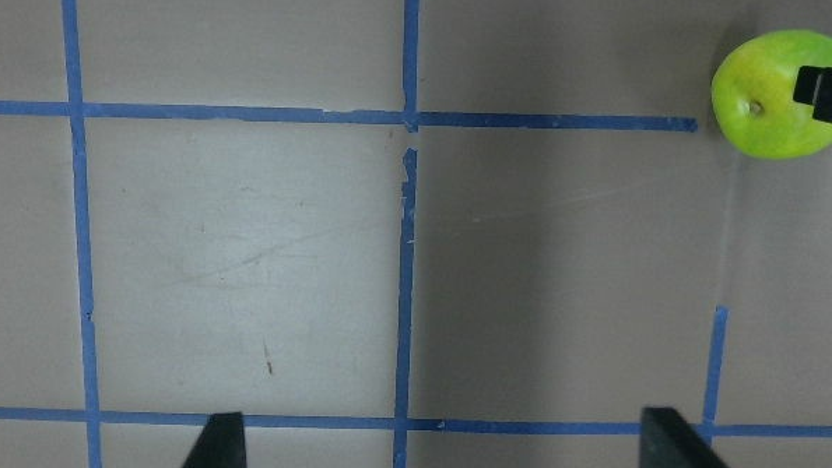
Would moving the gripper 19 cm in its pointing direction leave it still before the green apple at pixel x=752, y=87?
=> yep
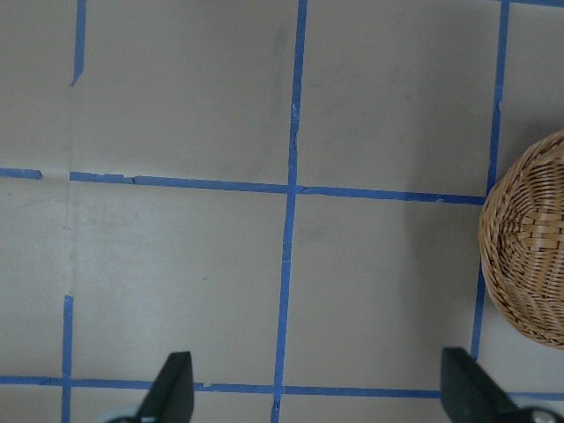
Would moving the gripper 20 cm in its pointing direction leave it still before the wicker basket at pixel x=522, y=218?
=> yep
